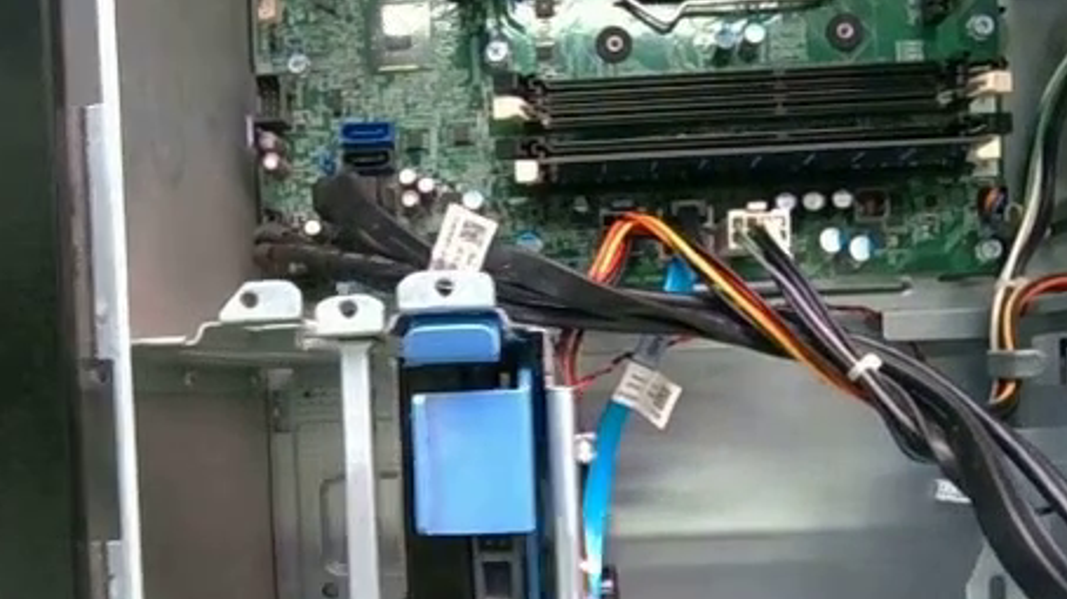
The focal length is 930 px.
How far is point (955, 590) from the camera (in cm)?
32.0
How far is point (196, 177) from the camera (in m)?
0.251
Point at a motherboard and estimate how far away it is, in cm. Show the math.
Pixel: (558, 38)
Endpoints: (254, 59), (1000, 59)
Size in the image = 1000 - 254 = 746 px
True size ~ 24.2 cm
Distance = focal length * true size / size in the image = 930 * 24.2 / 746 = 30.2 cm
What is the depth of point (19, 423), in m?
0.155
